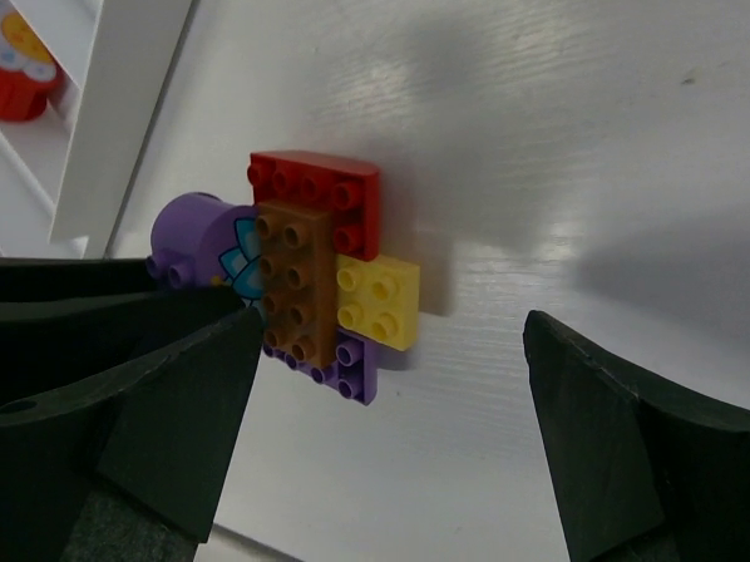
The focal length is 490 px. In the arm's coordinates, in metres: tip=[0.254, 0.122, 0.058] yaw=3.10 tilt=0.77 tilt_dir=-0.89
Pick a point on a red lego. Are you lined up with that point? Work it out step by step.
Red lego: at (325, 182)
Going straight down, the gripper lands at: (461, 274)
Gap right in the image ~ -0.038 m
Gap up in the image ~ 0.035 m
Image right, in the arm's axes = (cos(yaw), sin(yaw)) = (cos(3.10), sin(3.10)) = (-0.999, 0.042)
Image up, in the arm's axes = (-sin(yaw), cos(yaw)) = (-0.042, -0.999)
Move = gap right * image right + gap up * image up = -0.038 * (-0.999, 0.042) + 0.035 * (-0.042, -0.999) = (0.036, -0.037) m
Target = tip + move = (0.254, 0.122) + (0.036, -0.037) = (0.290, 0.085) m
Distance to move = sqrt(0.036**2 + (-0.037)**2) = 0.052 m
Lined up (within 0.02 m)? 0.052 >= 0.02, so no
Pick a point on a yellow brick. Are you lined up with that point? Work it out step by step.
Yellow brick: at (378, 291)
Going straight down, the gripper lands at: (461, 274)
Gap right in the image ~ -0.020 m
Gap up in the image ~ -0.003 m
Image right, in the arm's axes = (cos(yaw), sin(yaw)) = (cos(3.10), sin(3.10)) = (-0.999, 0.042)
Image up, in the arm's axes = (-sin(yaw), cos(yaw)) = (-0.042, -0.999)
Move = gap right * image right + gap up * image up = -0.020 * (-0.999, 0.042) + (-0.003) * (-0.042, -0.999) = (0.020, 0.002) m
Target = tip + move = (0.254, 0.122) + (0.020, 0.002) = (0.274, 0.124) m
Distance to move = sqrt(0.020**2 + 0.002**2) = 0.02010 m
Lined up (within 0.02 m)? 0.02010 >= 0.02, so no
